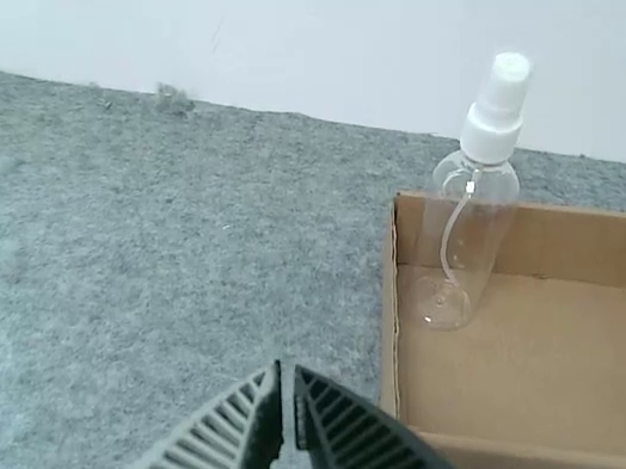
Sweeping sideways from the photo's centre, which direction gets you to the bottle near (477, 178) before you hit the edge, right or left? Return JSON.
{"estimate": "right"}
If a pan meant to centre the brown cardboard box near (577, 390) went the right way but far too far, which edge of the view would the brown cardboard box near (577, 390) drift toward, left or right? Return JSON.
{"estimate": "left"}
